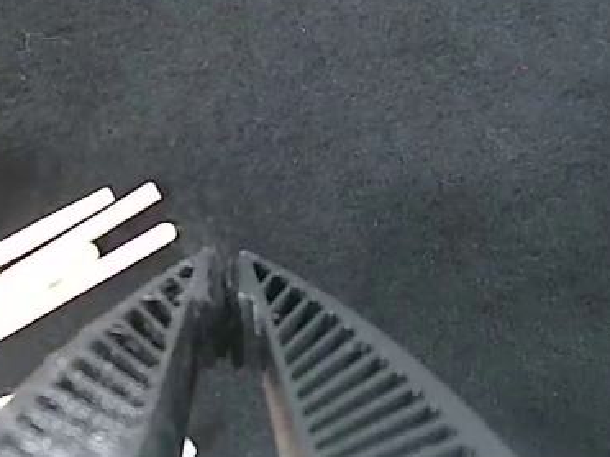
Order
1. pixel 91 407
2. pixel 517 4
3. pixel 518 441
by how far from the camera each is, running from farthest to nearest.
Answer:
pixel 517 4 > pixel 518 441 > pixel 91 407

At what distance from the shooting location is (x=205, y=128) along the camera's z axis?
0.710ft

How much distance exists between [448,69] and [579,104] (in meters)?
0.04

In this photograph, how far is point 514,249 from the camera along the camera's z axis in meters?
0.19

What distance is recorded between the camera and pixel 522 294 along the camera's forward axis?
0.19m

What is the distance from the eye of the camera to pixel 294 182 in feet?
0.68

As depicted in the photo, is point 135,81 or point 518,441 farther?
point 135,81

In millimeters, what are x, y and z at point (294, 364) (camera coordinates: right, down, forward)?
(-2, 19, 107)

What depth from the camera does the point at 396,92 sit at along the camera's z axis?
8.30 inches

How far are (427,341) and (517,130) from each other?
62mm

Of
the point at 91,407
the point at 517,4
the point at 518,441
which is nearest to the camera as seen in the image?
the point at 91,407

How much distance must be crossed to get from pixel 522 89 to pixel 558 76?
10 millimetres

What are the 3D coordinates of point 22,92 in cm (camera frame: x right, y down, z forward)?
(-8.9, -4.3, 23.1)

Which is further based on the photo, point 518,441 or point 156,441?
point 518,441

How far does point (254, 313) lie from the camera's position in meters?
0.12

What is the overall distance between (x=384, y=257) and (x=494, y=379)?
39 millimetres

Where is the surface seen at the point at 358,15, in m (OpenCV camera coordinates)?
(0.016, -0.064, 0.221)

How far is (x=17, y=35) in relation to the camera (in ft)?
0.79

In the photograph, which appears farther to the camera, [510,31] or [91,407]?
[510,31]

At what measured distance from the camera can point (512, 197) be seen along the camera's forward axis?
0.20m

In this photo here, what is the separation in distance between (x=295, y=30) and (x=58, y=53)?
7.7cm

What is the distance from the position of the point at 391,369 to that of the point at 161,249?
115 millimetres

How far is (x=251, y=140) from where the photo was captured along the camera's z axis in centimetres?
21.3
